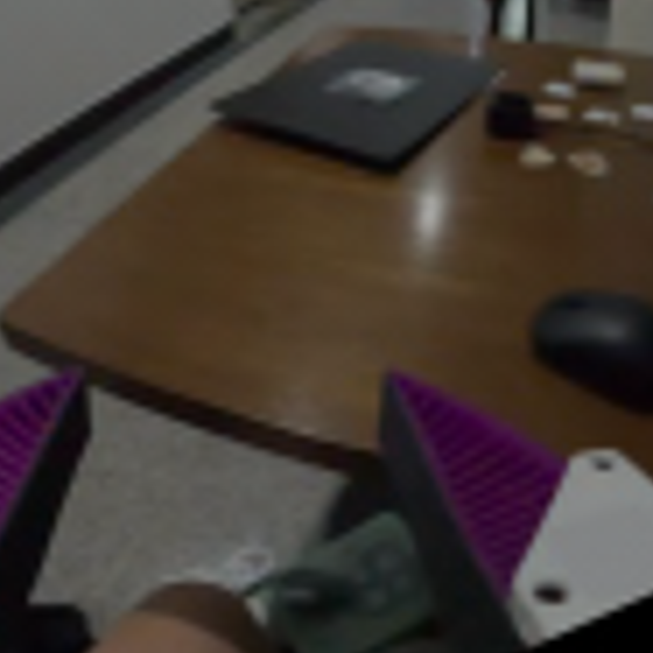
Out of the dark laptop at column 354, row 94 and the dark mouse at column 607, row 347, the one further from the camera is the dark laptop.
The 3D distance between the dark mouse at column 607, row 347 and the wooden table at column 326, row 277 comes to 201 mm.
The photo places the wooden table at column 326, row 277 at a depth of 435 mm.
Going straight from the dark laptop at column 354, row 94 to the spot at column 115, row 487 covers 902 mm.
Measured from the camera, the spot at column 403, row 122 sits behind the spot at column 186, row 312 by 175 mm.
